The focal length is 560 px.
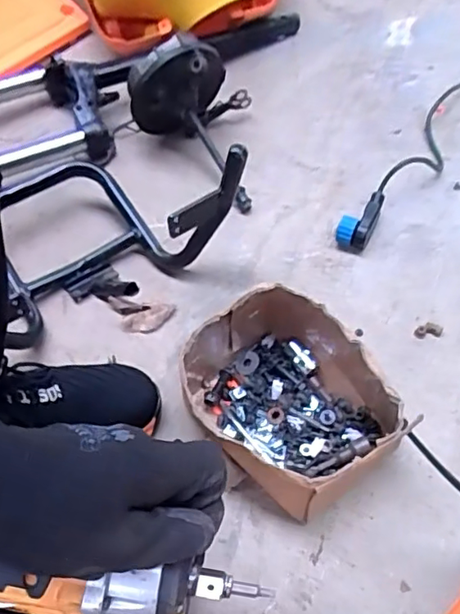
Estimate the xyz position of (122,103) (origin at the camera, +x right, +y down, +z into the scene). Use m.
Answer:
(-0.147, -0.260, 0.875)

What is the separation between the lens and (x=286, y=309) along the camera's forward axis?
22.46 inches

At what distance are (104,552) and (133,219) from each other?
55.0 cm

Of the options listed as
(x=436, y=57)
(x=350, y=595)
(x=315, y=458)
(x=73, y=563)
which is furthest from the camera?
(x=436, y=57)

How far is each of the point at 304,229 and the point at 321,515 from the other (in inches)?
14.41

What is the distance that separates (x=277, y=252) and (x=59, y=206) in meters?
0.295

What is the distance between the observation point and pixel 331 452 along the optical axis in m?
0.546

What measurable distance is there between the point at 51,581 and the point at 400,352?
0.471m

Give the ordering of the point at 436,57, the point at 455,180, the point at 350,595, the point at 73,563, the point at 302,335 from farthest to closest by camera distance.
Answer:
the point at 436,57 → the point at 455,180 → the point at 302,335 → the point at 350,595 → the point at 73,563

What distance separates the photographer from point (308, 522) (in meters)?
0.509

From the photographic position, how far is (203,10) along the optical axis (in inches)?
35.29

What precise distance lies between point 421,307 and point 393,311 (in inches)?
1.25

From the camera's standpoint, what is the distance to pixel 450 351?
618 mm

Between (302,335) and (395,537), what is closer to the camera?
(395,537)

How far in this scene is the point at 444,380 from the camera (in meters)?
0.595

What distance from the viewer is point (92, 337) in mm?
659

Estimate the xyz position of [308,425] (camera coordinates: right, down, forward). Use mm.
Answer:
(82, 126, 563)

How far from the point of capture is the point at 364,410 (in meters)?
0.563

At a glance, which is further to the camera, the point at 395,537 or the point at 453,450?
the point at 453,450

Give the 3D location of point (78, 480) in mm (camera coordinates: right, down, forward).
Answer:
(-62, 73, 222)

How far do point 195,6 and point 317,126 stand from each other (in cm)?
23.6

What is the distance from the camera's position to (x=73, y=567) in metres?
0.212

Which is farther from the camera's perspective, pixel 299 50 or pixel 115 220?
pixel 299 50
